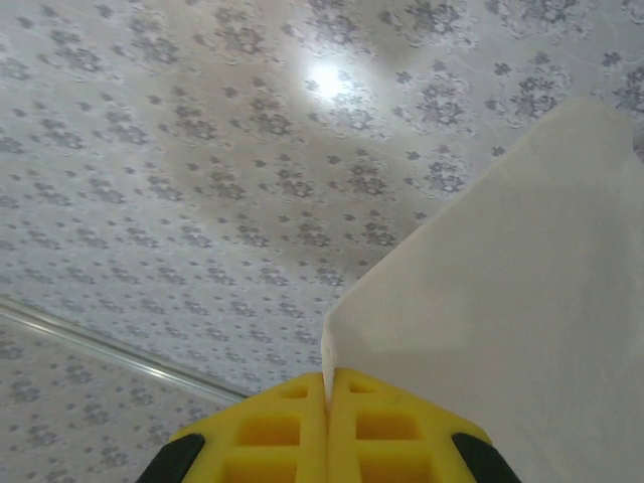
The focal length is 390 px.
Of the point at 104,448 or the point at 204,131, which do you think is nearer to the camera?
the point at 204,131

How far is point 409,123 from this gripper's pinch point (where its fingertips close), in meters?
0.35

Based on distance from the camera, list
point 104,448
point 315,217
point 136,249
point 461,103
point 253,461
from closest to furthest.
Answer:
1. point 253,461
2. point 461,103
3. point 315,217
4. point 136,249
5. point 104,448

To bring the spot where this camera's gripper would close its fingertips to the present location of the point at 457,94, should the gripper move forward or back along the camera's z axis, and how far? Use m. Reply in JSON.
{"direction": "forward", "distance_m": 0.278}

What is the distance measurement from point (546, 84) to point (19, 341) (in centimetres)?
94.9

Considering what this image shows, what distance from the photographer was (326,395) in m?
0.08

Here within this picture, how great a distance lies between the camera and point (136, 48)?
382 millimetres

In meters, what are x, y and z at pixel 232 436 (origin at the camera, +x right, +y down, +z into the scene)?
(-0.015, 0.032, 0.064)

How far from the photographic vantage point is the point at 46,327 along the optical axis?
774 millimetres

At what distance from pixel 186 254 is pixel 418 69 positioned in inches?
16.39

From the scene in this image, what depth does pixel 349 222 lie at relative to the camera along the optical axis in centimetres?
50.7

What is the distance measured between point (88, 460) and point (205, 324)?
1.071 ft

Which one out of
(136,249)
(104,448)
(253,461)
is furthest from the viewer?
(104,448)

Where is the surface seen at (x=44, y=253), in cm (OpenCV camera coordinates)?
(-45.8, 1.8, 64.0)

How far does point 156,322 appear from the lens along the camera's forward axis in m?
0.75

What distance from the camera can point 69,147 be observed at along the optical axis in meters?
0.48

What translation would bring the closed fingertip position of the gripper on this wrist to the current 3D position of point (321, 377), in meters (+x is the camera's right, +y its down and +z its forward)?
(-0.001, -0.006, -0.007)

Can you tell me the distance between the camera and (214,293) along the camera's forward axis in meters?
0.66

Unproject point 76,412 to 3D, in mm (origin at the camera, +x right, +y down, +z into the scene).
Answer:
(-472, 326, 745)

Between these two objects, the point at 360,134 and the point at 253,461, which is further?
the point at 360,134

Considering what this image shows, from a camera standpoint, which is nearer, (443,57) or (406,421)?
(406,421)

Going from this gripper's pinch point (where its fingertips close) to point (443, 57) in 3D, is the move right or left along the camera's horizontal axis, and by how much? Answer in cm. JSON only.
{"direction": "right", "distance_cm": 10.6}

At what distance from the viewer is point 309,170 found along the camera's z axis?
457 mm

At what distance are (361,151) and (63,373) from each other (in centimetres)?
74.0

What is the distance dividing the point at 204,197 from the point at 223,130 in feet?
0.36

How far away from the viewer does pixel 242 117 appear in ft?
1.38

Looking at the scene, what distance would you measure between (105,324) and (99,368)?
0.329 ft
